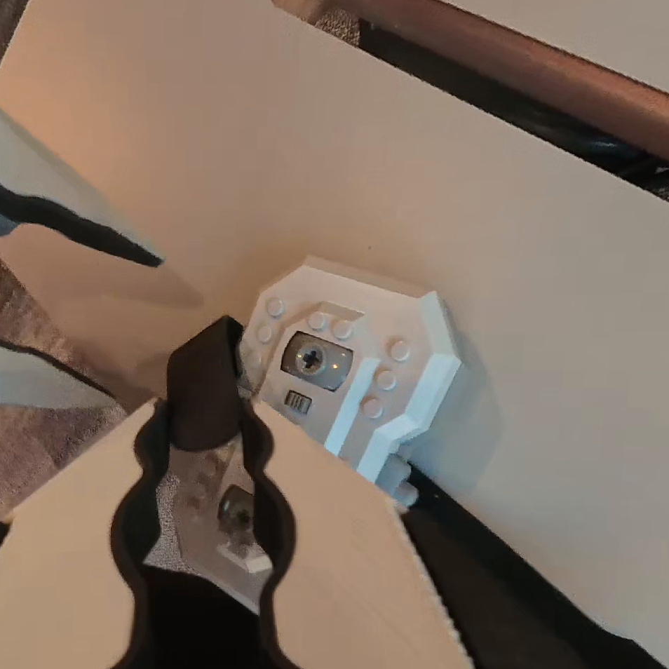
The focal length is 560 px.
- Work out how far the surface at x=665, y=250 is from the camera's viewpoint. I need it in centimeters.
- Somewhere near 17.4 centimeters.
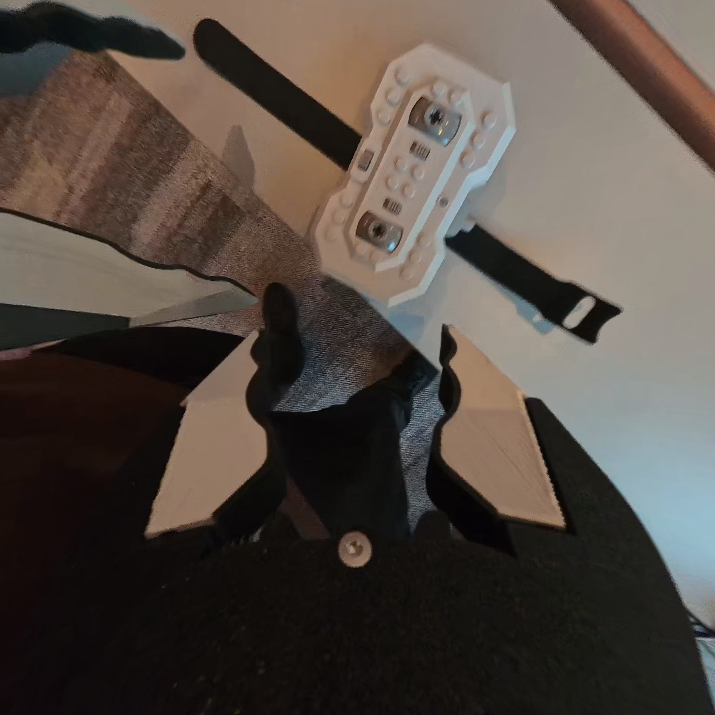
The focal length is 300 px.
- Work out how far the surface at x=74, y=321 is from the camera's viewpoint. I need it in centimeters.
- Somewhere near 9.1 centimeters.
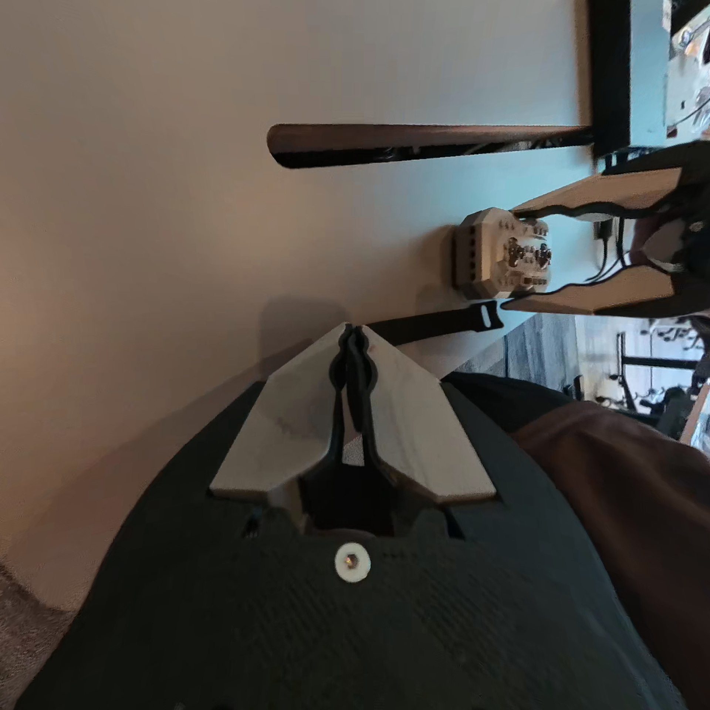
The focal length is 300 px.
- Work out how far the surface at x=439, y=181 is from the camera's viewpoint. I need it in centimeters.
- Somewhere near 22.0 centimeters.
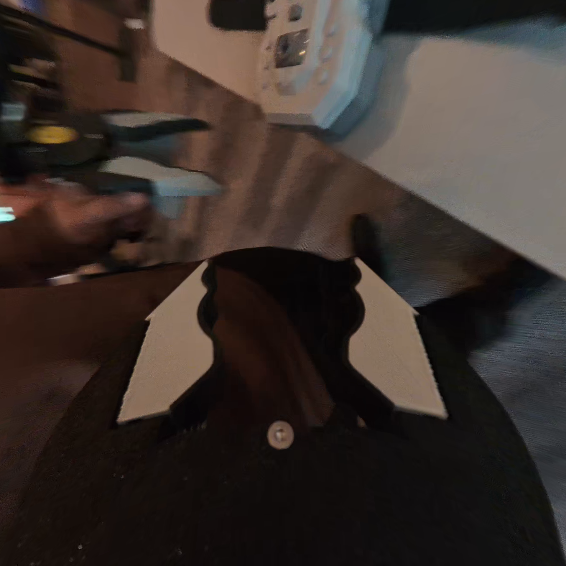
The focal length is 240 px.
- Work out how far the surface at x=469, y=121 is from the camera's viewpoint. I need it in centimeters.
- Somewhere near 10.0 centimeters.
